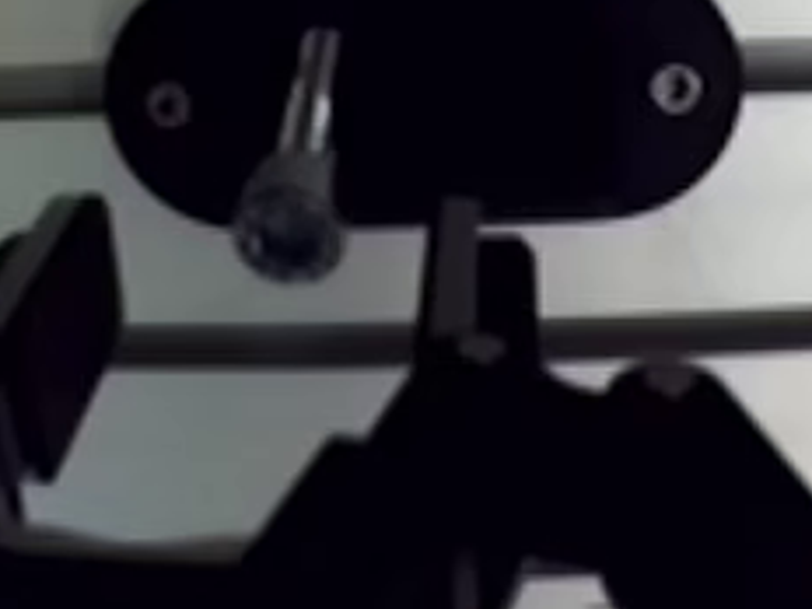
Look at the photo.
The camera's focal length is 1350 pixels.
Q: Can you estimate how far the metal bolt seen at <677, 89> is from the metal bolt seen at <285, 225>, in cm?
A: Approximately 7.3 cm
